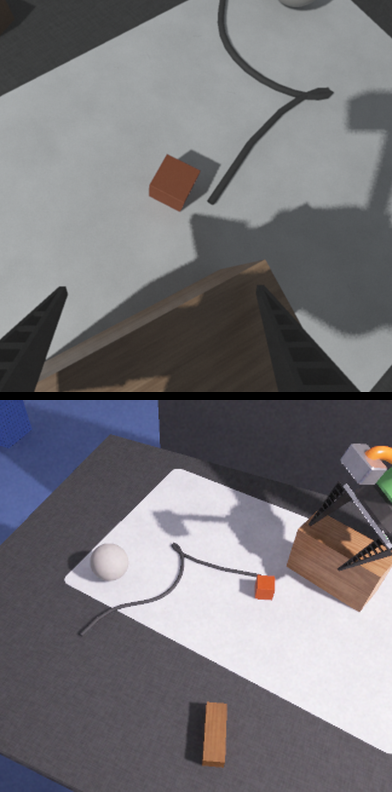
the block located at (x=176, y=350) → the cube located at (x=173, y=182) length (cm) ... 10.7
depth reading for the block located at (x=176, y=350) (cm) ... 11.6
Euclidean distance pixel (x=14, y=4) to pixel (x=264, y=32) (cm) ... 22.7
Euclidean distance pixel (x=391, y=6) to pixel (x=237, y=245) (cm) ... 31.0
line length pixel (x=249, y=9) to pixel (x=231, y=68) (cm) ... 7.5
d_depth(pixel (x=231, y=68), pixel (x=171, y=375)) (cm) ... 15.1
